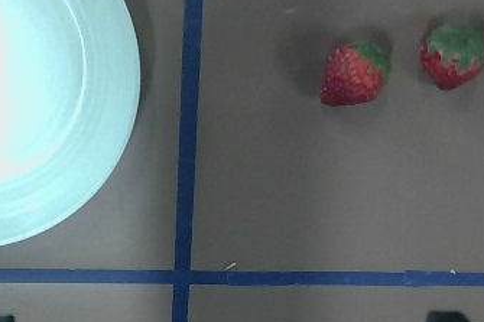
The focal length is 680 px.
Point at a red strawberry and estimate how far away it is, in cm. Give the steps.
Location: (359, 65)
Edges: (325, 73), (389, 73)
Span in pixels = 389 - 325 = 64 px
Physical span ~ 3.2 cm
Distance from the camera = focal length * physical span / span in pixels = 680 * 3.2 / 64 = 34.0 cm
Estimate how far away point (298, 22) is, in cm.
35.9
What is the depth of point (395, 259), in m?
0.41
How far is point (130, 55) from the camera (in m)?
0.34
